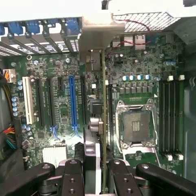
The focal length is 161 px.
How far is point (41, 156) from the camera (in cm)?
31.1
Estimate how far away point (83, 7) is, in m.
0.14
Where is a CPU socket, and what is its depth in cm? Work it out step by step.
Pixel: (135, 127)
Opposite edges: (135, 104), (137, 151)
Apparent span = sqrt((137 - 135)**2 + (151 - 104)**2) = 47 px
Real span ~ 8.7 cm
Distance = focal length * real span / apparent span = 161 * 8.7 / 47 = 29.8 cm
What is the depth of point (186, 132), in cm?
29.9
